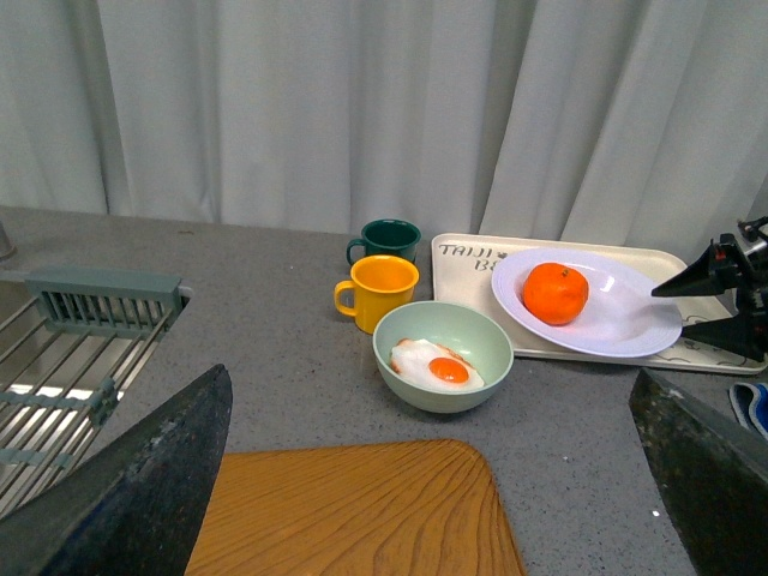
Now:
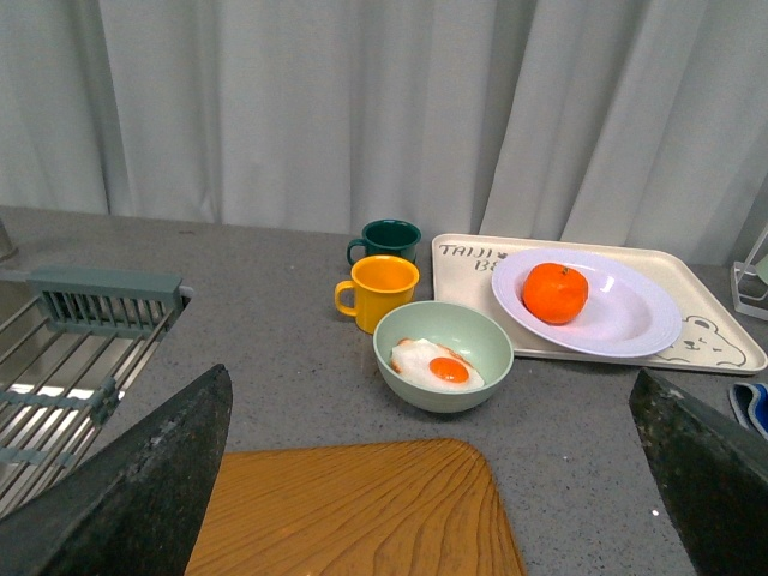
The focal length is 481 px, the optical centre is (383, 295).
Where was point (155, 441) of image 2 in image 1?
on the gripper
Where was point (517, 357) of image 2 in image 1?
[517, 357]
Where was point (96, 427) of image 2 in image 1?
[95, 428]
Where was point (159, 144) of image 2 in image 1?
[158, 144]
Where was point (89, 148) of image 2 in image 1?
[88, 148]
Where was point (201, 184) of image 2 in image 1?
[200, 184]
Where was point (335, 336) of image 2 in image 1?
[334, 336]
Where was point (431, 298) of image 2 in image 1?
[430, 298]
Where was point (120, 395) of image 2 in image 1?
[119, 395]
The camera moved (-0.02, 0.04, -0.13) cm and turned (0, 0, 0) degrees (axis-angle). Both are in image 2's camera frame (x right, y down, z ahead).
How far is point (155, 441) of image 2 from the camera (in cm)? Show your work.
Same point in image 1: it moves with the camera, so can't triangulate
Depth ≈ 7.4 cm
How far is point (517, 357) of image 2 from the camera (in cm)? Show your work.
Same point in image 1: (517, 357)
Lens distortion: small
Without the rotation = (517, 357) rotated by (0, 0, 0) degrees = (517, 357)
Shift in x = 517 − 517 = 0 px, too small to triangulate
Depth ≈ 54.3 cm
